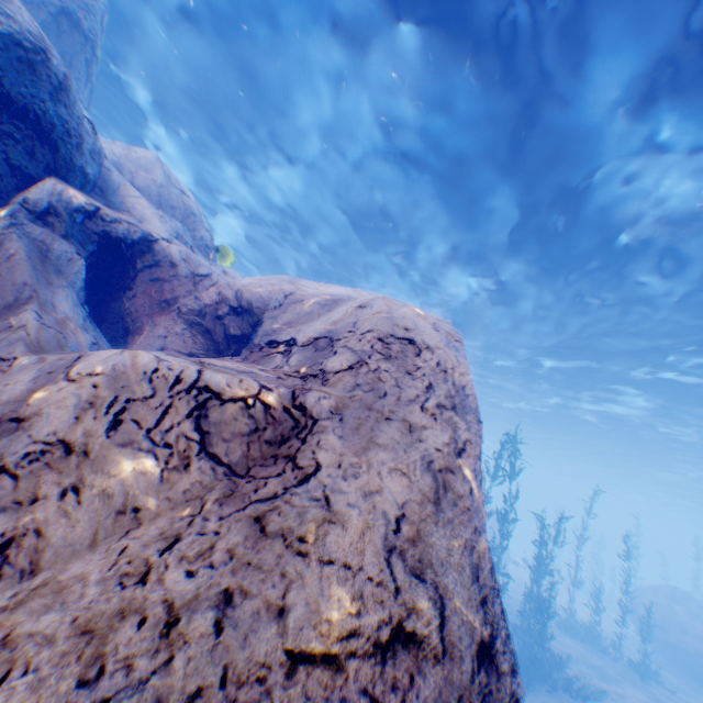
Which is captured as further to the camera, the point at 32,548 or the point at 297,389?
the point at 297,389

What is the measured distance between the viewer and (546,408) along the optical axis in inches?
1072

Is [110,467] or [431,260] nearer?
[110,467]

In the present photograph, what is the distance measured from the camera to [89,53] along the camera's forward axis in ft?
25.0

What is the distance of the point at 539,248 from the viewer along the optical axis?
40.0 feet

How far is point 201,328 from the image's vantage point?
17.2 feet

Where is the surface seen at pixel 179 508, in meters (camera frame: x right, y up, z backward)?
(-1.03, -0.94, -2.11)

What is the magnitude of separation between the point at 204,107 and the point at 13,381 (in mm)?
12766

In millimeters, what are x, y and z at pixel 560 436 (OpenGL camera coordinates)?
(19794, -8053, -33250)

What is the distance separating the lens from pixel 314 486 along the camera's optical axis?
6.91 ft

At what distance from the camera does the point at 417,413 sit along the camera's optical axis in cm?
282

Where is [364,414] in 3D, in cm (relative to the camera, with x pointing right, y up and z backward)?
(10, -48, -270)

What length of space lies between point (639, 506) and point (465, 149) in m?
66.7

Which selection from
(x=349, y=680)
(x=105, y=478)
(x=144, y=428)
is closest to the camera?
(x=349, y=680)

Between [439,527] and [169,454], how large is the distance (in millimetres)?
1768

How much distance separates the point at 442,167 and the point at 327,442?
1063 cm

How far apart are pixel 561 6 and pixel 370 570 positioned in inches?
377

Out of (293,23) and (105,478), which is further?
(293,23)

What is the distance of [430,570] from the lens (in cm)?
199

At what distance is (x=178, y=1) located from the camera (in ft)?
29.1

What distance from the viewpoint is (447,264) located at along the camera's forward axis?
1488 centimetres

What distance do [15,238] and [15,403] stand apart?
231cm

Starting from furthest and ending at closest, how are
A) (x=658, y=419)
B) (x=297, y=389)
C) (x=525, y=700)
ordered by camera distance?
1. (x=658, y=419)
2. (x=525, y=700)
3. (x=297, y=389)
